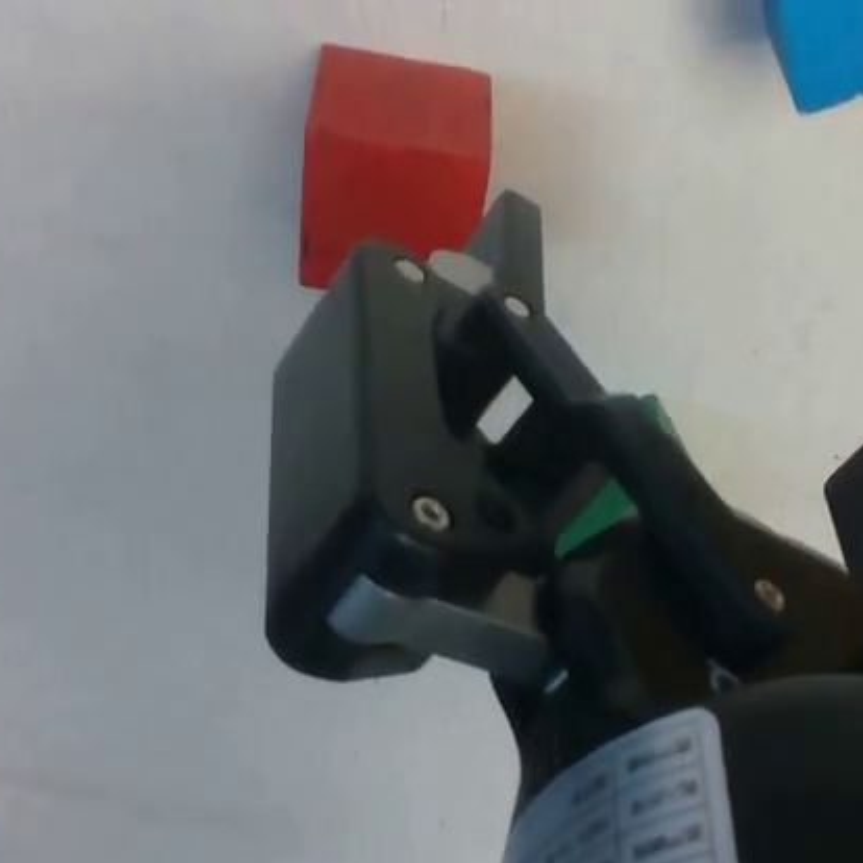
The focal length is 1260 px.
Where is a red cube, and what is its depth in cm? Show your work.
Location: (397, 171)
Edges: (305, 165), (489, 175)
Span in the image = sqrt((489 - 305)^2 + (175 - 165)^2) = 184 px
Real span: about 4.8 cm
Depth = focal length * real span / span in the image = 1260 * 4.8 / 184 = 32.9 cm
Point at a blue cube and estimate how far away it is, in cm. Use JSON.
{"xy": [845, 51], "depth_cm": 31.8}
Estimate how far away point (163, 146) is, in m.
0.39
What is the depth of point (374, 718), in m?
0.59
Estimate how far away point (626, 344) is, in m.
0.44
